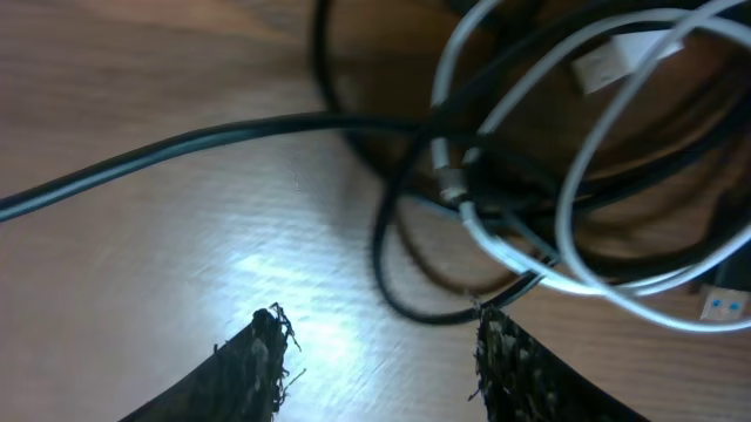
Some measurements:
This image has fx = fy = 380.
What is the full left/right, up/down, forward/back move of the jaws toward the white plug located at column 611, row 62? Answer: 78 mm to the right, then 63 mm up, then 61 mm forward.
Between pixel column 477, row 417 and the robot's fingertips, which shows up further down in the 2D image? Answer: Pixel column 477, row 417.
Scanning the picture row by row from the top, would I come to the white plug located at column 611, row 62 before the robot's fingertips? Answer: Yes.
